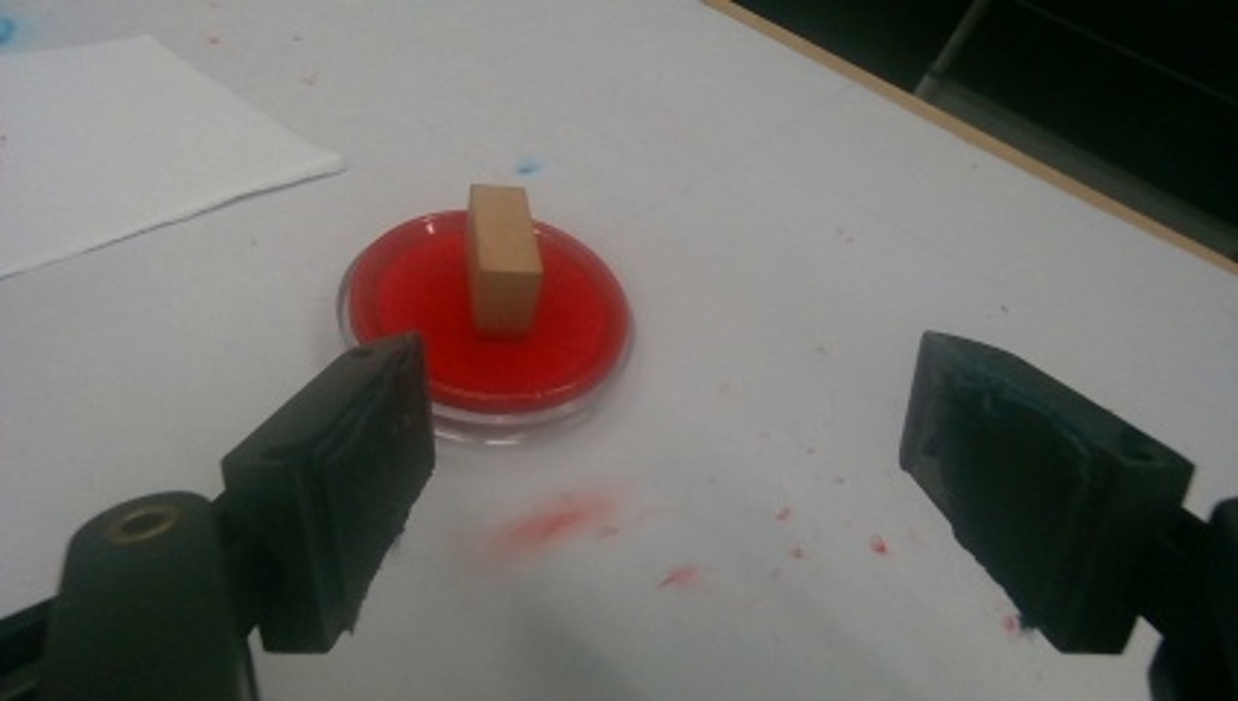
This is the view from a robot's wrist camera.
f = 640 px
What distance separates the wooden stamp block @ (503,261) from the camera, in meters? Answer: 0.150 metres
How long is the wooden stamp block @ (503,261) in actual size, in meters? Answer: 0.039 metres
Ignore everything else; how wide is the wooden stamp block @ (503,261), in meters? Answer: 0.016 metres
